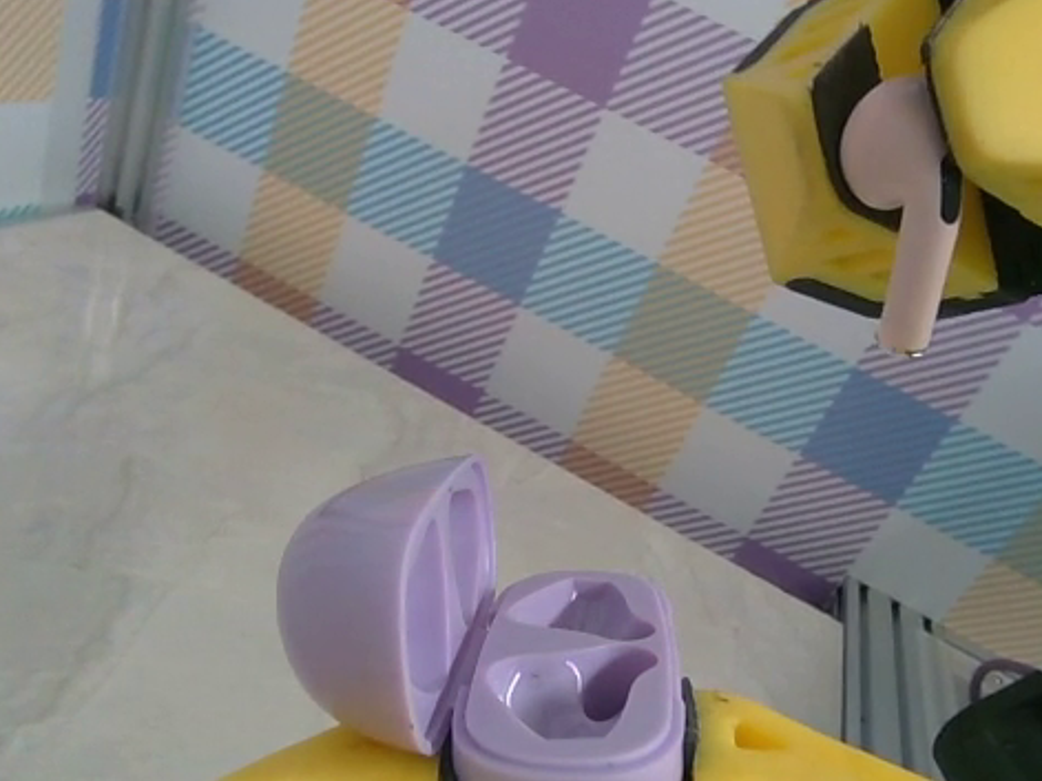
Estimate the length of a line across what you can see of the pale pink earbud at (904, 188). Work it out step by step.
True size: about 2.8 cm
Opposite edges: (882, 83), (933, 324)
Size in the image = sqrt((933 - 882)^2 + (324 - 83)^2) = 246 px
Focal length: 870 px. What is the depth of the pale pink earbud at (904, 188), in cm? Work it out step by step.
Distance from the camera = focal length * true size / size in the image = 870 * 2.8 / 246 = 9.9 cm
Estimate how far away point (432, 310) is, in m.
0.77
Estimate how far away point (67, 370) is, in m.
0.55
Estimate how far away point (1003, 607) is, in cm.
71.0
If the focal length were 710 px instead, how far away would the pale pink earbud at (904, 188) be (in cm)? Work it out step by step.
Distance from the camera = focal length * true size / size in the image = 710 * 2.8 / 246 = 8.1 cm
